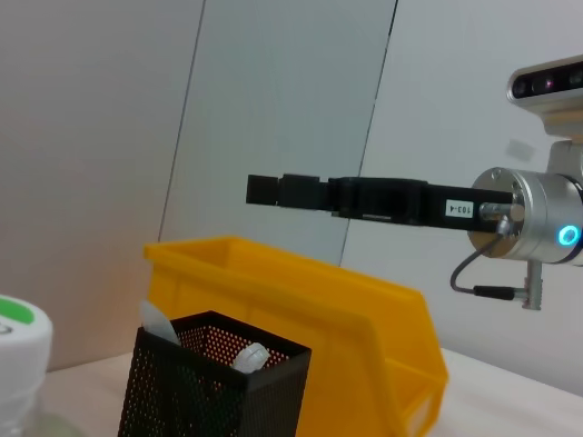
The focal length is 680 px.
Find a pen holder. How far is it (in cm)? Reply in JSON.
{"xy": [215, 383], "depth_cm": 33.0}
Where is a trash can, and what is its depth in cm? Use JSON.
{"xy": [332, 309], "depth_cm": 44.3}
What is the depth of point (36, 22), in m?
0.47
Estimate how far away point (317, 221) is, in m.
0.88
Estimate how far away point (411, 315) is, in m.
0.55
